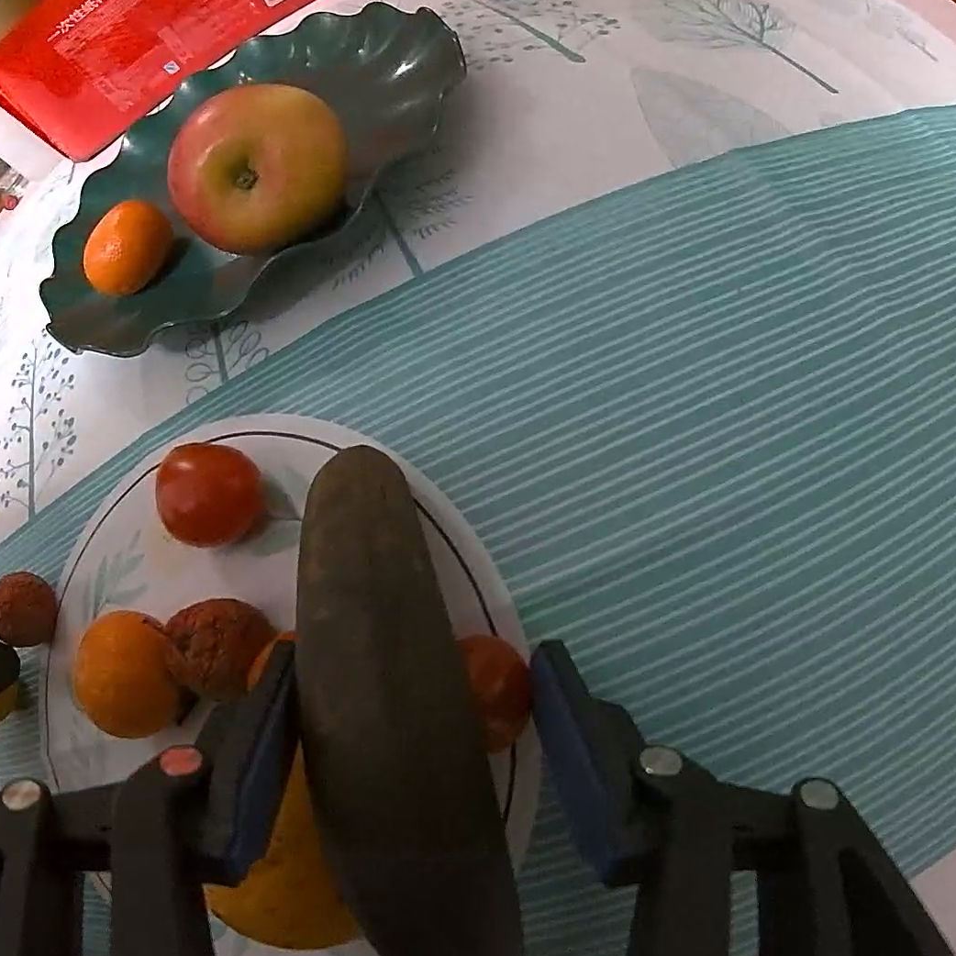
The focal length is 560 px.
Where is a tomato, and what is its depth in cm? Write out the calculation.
Pixel: (207, 493)
Opposite edges: (213, 443), (213, 548)
Size in the image = 548 - 443 = 105 px
Physical size ≈ 3.1 cm
Distance from the camera = focal length × physical size / size in the image = 560 × 3.1 / 105 = 16.5 cm
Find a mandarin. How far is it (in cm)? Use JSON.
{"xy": [126, 246], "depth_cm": 20.1}
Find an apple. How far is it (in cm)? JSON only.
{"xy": [257, 164], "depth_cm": 15.5}
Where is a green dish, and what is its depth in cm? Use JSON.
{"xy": [324, 40], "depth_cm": 23.5}
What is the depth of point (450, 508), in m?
0.153
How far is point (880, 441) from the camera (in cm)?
11.4
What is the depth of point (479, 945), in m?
0.074
